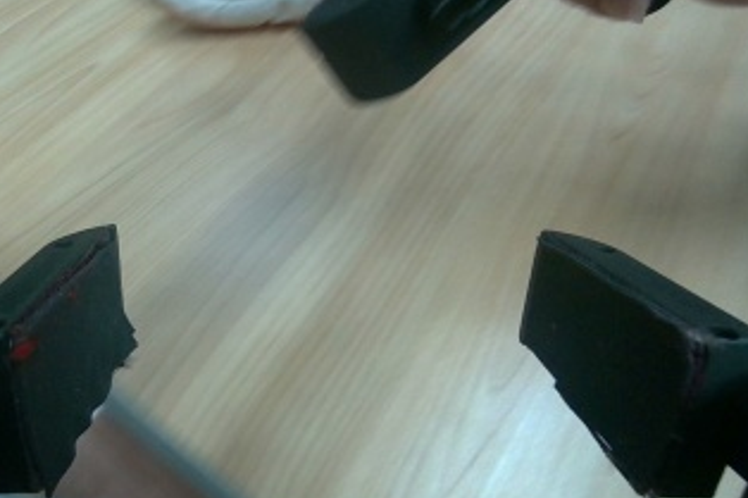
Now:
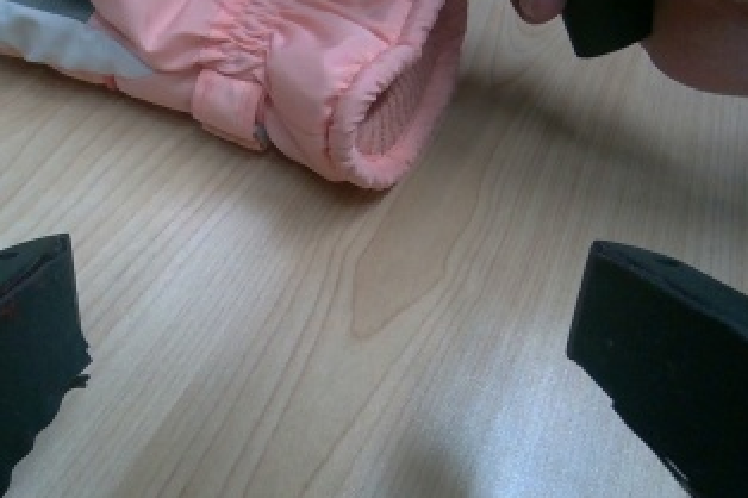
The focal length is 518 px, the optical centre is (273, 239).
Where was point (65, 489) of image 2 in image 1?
[414, 350]
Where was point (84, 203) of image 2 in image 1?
[378, 205]
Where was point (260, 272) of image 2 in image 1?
[483, 252]
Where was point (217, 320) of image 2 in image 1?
[467, 277]
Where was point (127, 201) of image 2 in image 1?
[401, 205]
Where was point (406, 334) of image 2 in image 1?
hidden
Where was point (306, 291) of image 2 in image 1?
[509, 265]
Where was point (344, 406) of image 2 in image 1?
hidden
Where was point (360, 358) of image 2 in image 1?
hidden
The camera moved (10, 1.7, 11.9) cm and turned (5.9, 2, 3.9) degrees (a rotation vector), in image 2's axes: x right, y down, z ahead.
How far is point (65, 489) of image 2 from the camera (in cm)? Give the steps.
Match in image 1: (414, 350)
Lens distortion: small
With the camera's turn undone = (414, 350) rotated by (-5.9, -2, -3.9) degrees = (407, 396)
Shift in x = 407 - 65 = 342 px
Pixels from centre = 407 - 273 = 134 px
Depth = (focal length * move right - pixels from centre * move ahead) / shift = (518 * 10 - 134 * 11.9) / 342 = (5180 - 1594.6) / 342 = 3585.4 / 342 = 10.5 cm
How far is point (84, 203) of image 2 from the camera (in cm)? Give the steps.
Match in image 1: (378, 205)
Lens distortion: small
With the camera's turn undone = (378, 205) rotated by (-5.9, -2, -3.9) degrees = (358, 252)
Shift in x = 358 - 84 = 274 px
Pixels from centre = 358 - 273 = 85 px
Depth = (focal length * move right - pixels from centre * move ahead) / shift = (518 * 10 - 85 * 11.9) / 274 = (5180 - 1011.5) / 274 = 4168.5 / 274 = 15.2 cm
